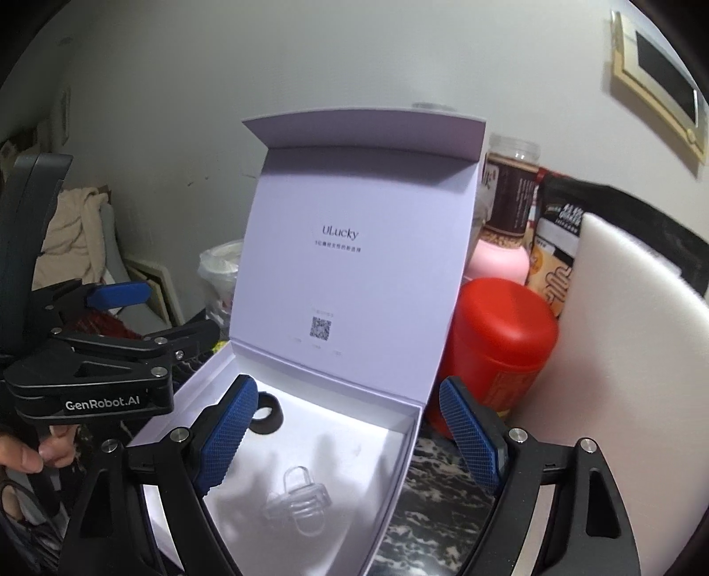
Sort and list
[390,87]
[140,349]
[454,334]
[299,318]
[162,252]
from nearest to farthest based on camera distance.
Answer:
[140,349] < [454,334] < [299,318] < [390,87] < [162,252]

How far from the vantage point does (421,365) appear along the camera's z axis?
8.86 inches

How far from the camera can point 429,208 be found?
0.215 metres

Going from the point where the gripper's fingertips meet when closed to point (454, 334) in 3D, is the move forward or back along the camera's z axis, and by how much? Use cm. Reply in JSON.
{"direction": "forward", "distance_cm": 8.3}

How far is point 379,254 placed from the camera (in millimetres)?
231

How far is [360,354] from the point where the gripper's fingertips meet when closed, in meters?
0.113

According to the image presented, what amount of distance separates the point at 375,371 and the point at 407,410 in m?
0.048

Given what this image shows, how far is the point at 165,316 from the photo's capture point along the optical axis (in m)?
0.825

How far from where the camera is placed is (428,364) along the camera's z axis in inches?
8.78

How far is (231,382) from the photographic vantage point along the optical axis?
0.988 ft

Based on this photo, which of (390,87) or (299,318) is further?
(390,87)

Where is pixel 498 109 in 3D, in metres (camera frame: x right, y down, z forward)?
(0.194, -0.252, 0.250)

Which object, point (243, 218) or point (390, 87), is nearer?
point (390, 87)

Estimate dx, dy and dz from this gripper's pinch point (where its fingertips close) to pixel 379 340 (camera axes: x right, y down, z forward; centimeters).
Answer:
(2.5, -0.4, 10.6)

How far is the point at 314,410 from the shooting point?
0.282 metres

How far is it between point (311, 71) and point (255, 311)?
37.4 centimetres

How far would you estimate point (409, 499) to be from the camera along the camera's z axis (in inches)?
7.92

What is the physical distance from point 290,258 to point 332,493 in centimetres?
22.7

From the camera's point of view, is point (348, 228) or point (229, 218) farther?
point (229, 218)

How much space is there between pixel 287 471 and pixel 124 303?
20.7 centimetres

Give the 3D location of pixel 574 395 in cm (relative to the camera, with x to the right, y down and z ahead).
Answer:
(15.1, 6.2, 12.9)

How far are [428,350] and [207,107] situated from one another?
0.601 meters

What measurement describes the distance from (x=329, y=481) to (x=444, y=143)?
0.317 meters

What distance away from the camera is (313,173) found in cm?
24.8

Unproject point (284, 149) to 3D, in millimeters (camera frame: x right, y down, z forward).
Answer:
(-71, -168, 259)

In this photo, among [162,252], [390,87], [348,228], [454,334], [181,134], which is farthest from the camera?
[162,252]

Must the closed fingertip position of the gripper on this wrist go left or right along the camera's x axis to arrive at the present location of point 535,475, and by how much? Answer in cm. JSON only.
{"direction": "right", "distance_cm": 5.0}
